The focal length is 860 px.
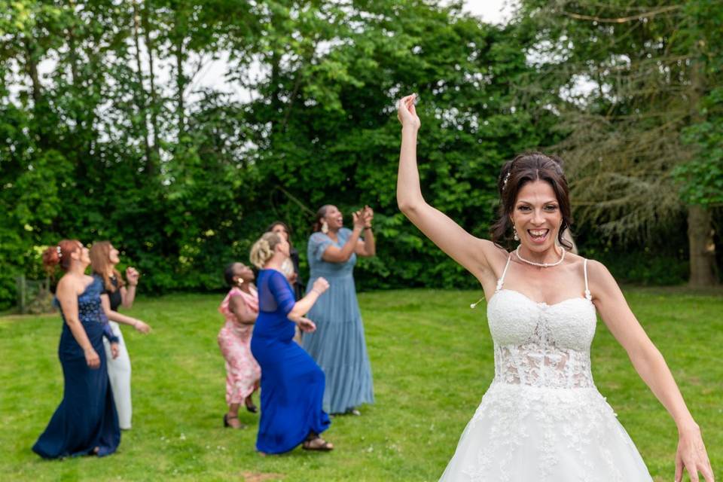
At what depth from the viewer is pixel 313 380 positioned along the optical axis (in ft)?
25.1

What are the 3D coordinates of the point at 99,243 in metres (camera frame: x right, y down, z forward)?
(-2.57, 0.03, 8.41)

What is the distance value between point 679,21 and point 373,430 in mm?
17102

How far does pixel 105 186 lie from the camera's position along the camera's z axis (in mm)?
22641

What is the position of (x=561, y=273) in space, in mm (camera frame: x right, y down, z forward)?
(818, 134, 3510)

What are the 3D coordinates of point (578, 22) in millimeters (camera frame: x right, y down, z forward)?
(5727, -5767, 22703)

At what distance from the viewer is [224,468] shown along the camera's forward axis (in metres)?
7.37

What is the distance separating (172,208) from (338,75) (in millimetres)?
5845

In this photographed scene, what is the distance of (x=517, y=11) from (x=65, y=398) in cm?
1987

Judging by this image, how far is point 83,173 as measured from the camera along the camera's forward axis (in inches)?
892

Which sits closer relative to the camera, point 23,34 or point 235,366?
point 235,366

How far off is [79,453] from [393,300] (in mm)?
13461

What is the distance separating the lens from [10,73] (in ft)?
69.8

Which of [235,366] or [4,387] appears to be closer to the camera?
[235,366]

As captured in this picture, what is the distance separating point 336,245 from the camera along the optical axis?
30.2ft

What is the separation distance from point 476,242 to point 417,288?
2083cm

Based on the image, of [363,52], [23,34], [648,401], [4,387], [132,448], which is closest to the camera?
[132,448]

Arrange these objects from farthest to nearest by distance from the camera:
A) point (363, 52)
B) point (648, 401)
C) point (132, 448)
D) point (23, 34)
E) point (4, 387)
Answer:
1. point (363, 52)
2. point (23, 34)
3. point (4, 387)
4. point (648, 401)
5. point (132, 448)

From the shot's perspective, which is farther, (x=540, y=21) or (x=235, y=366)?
(x=540, y=21)

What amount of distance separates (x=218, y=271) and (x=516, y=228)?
65.8ft

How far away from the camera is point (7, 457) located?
8.08 meters

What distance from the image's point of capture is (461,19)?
80.5ft

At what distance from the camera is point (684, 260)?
2384cm
